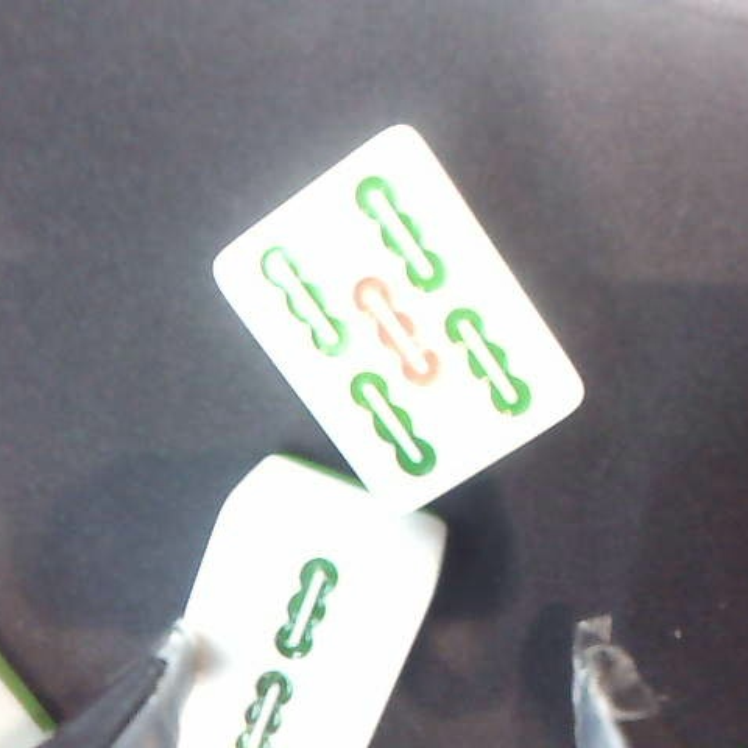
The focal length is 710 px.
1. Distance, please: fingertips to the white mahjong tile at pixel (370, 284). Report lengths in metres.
0.05 m.
